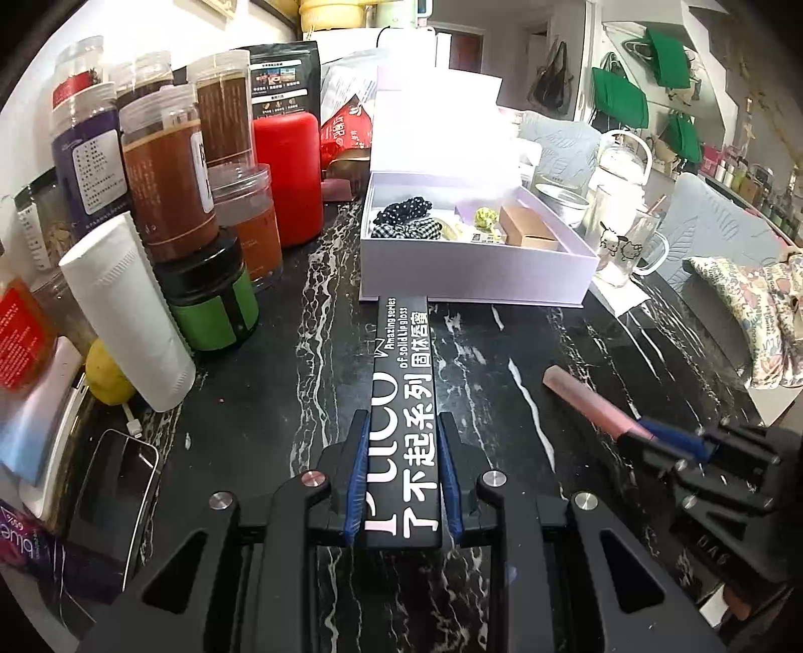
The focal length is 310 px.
Give me the range from the camera to the lilac box @ <444, 270>. Answer in centimetres. Use a full sentence. Answer: The lilac box @ <444, 270> lies at roughly 24.5 centimetres from the camera.
Does the black lip gloss box @ <402, 497> surpass 0.96 centimetres in width? Write 1 for yes and 0 for no. Answer: 1
distance from camera to the black lip gloss box @ <402, 497> in centimetres? Use a full sentence. Answer: Looking through the camera, the black lip gloss box @ <402, 497> is about 9.3 centimetres away.
